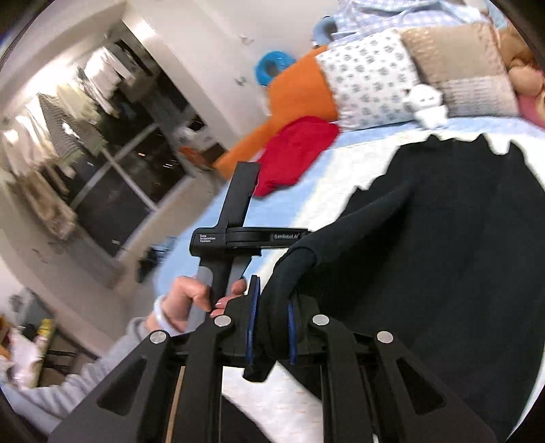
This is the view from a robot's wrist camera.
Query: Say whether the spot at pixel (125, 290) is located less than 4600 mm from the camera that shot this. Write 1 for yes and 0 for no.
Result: 1
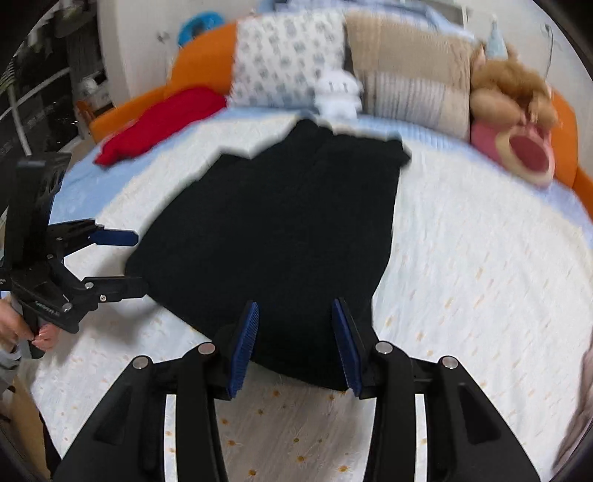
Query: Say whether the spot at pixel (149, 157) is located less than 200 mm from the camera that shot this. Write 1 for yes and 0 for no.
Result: 0
